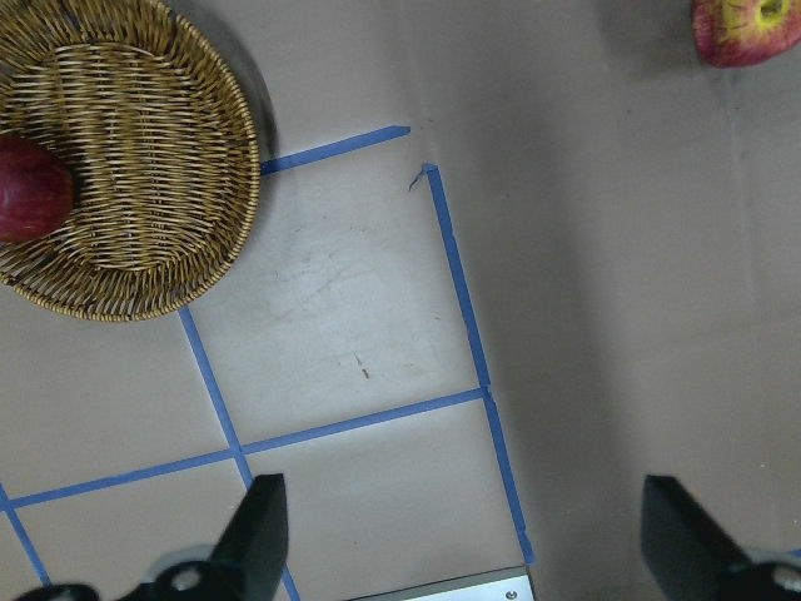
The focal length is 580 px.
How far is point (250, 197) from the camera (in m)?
0.438
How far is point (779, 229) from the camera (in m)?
0.479
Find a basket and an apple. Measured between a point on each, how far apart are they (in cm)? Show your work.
Basket: pixel (115, 84), depth ≈ 44.3 cm
Apple: pixel (34, 180), depth ≈ 41.1 cm
Offset across the image ≈ 9.1 cm
Depth offset = 44.3 - 41.1 = 3.2 cm
Total distance = √(offset across the image² + depth offset²) = √(9.1² + 3.2²) = 9.6 cm
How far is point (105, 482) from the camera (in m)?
0.541
